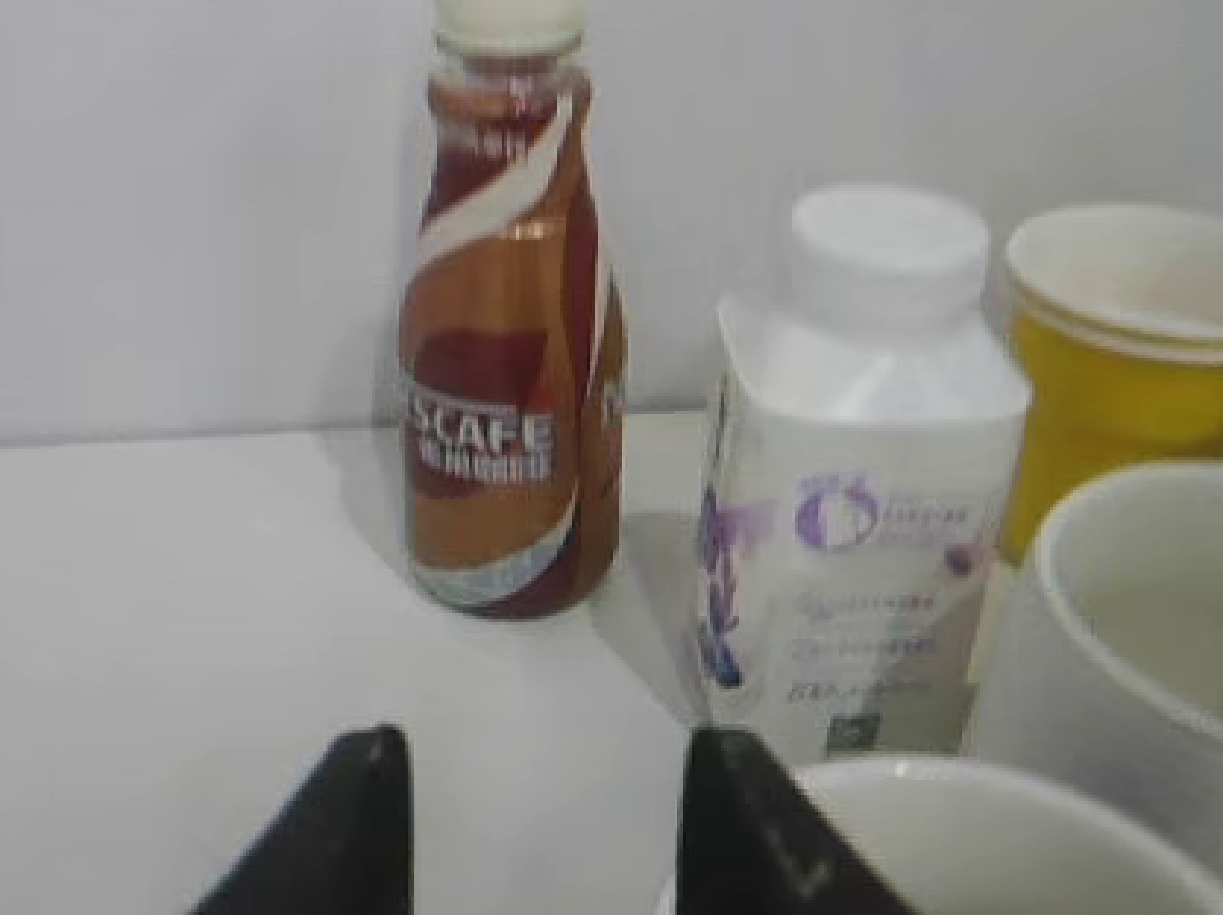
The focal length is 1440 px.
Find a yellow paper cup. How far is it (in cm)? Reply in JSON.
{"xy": [1127, 394], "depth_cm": 34.1}
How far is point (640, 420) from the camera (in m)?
0.458
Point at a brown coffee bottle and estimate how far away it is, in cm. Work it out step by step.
Pixel: (514, 338)
Endpoints: (414, 275), (608, 275)
Apparent size = 608 - 414 = 194 px
Physical size ~ 4.6 cm
Depth = focal length * physical size / apparent size = 1440 * 4.6 / 194 = 34.1 cm
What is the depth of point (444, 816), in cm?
31.1
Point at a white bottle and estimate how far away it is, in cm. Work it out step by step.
Pixel: (866, 417)
Endpoints: (708, 462), (1006, 490)
Apparent size = sqrt((1006 - 708)**2 + (490 - 462)**2) = 299 px
Physical size ~ 6.0 cm
Depth = focal length * physical size / apparent size = 1440 * 6.0 / 299 = 28.9 cm
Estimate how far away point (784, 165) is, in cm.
43.4
